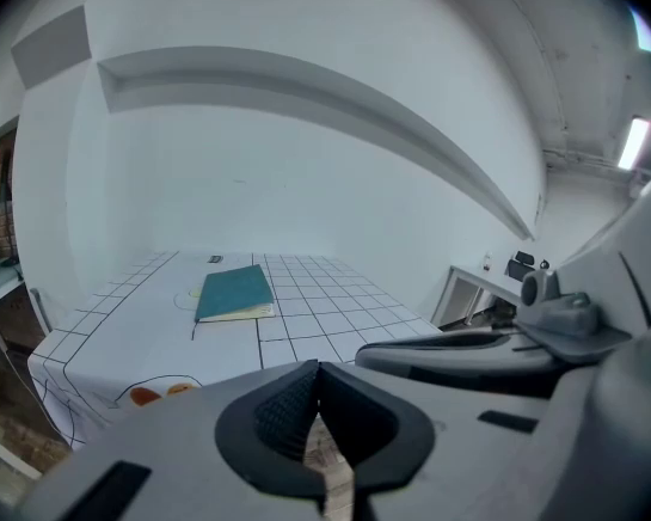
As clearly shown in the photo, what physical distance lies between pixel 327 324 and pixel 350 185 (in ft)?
2.203

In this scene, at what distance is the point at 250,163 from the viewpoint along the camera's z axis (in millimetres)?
615

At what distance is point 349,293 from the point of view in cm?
50.1

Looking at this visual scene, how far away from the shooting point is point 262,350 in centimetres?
24.2

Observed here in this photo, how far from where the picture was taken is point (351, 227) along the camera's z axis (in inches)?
34.38

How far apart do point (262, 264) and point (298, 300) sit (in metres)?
0.265

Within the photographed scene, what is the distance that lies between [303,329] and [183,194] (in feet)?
2.163

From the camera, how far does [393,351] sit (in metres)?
0.093

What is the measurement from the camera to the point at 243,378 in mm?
74

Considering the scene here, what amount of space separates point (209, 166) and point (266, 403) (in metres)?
0.761

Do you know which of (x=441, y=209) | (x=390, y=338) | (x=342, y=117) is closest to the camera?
(x=390, y=338)

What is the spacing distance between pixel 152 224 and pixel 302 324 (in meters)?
0.701

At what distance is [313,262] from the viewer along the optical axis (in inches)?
29.04

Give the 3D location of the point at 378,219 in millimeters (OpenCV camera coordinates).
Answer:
(275, -217, 921)

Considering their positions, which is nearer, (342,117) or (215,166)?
(215,166)

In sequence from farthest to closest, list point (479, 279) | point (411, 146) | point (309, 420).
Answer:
1. point (479, 279)
2. point (411, 146)
3. point (309, 420)

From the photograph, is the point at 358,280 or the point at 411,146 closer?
the point at 358,280

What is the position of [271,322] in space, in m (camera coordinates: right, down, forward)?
(-0.100, 0.114, 0.314)

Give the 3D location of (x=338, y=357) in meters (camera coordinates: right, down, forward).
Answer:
(0.021, 0.151, 0.256)

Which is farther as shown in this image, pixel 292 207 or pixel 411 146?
pixel 411 146

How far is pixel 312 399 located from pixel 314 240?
2.469 ft

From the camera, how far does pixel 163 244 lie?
559mm

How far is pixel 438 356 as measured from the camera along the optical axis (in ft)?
0.235
